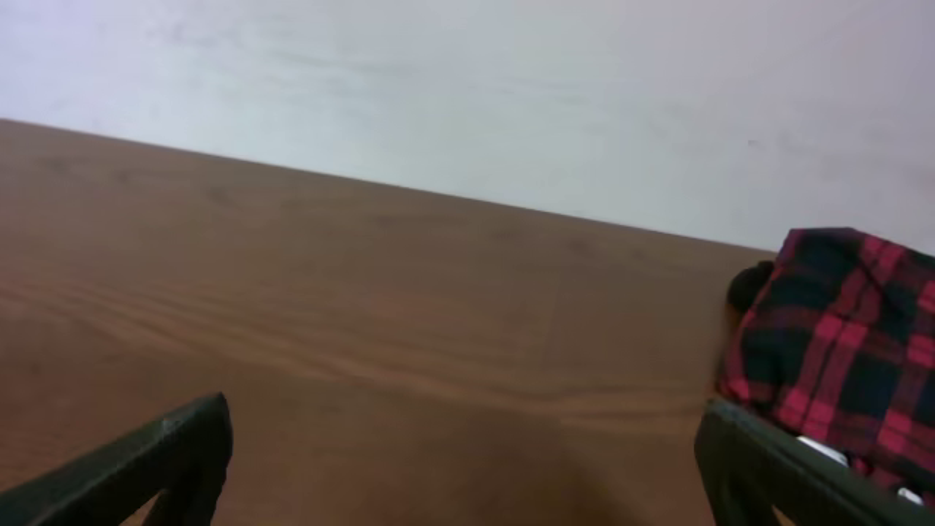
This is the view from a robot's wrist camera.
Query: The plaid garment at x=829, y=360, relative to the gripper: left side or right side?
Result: I'd say right.
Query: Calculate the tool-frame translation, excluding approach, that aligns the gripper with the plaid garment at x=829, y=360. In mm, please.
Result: The gripper should go 252 mm to the right and 126 mm down.
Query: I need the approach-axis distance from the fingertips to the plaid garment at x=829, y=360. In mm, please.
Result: The plaid garment at x=829, y=360 is 197 mm ahead.
